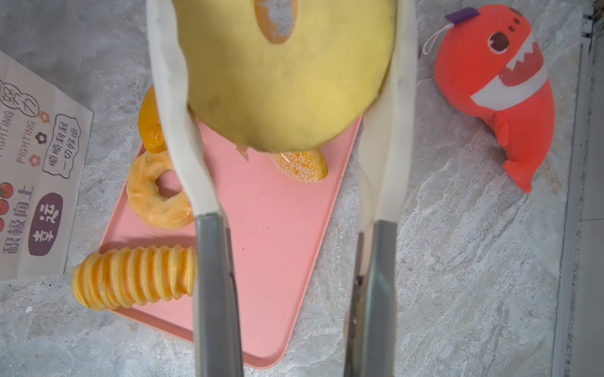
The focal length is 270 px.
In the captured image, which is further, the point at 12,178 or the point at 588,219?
the point at 588,219

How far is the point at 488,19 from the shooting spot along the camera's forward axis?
1.104 feet

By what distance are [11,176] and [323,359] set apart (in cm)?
40.1

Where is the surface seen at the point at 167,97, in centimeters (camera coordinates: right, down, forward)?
(-3.7, -2.3, 7.5)

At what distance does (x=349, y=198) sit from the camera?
37.8 centimetres

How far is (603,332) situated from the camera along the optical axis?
36.7 cm

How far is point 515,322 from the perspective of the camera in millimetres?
360

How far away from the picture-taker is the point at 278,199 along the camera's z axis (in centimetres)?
36.9

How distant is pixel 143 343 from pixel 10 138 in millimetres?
259

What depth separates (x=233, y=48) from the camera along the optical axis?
9.1cm

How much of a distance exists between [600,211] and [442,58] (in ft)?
1.082

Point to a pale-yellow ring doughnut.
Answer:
(287, 77)

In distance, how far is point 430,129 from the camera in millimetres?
404

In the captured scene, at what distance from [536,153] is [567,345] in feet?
0.831

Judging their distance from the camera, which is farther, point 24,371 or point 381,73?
point 24,371

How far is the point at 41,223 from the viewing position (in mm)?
312

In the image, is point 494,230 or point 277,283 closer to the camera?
point 277,283

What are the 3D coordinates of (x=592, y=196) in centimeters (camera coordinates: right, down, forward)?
(45.1, 1.2, 43.3)
